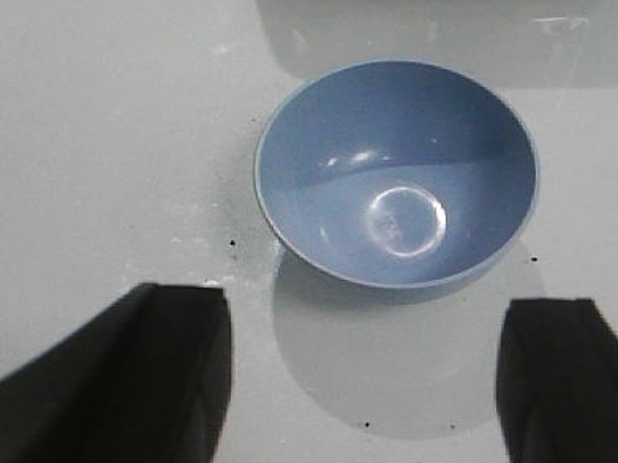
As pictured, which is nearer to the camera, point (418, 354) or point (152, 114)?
point (418, 354)

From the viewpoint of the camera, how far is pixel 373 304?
389 millimetres

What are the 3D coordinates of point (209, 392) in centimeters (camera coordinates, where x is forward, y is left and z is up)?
(10.4, 1.3, -2.1)

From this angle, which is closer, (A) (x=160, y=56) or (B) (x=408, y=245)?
(B) (x=408, y=245)

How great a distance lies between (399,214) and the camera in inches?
16.29

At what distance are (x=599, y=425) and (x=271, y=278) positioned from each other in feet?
1.047

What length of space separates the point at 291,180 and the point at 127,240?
9.2 cm

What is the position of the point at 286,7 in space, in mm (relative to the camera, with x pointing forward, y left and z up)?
(505, 15, 148)

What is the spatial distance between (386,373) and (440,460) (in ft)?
0.150

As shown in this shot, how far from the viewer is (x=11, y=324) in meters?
0.396

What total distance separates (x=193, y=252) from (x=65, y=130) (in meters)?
0.116

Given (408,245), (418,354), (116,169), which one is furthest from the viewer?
(116,169)

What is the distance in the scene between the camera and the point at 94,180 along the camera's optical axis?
1.441 feet

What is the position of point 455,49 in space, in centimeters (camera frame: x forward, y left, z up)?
(47.6, -9.2, 11.4)

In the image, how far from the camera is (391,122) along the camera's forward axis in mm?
422

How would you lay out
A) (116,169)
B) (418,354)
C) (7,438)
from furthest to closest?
(116,169) > (418,354) > (7,438)

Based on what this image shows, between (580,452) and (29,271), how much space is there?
0.370m

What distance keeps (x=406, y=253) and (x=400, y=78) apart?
0.094 m

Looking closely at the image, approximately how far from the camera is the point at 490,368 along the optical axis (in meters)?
0.367

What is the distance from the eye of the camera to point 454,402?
359mm

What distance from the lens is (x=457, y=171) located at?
417 mm

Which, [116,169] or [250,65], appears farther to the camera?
[250,65]

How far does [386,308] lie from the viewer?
0.387 metres
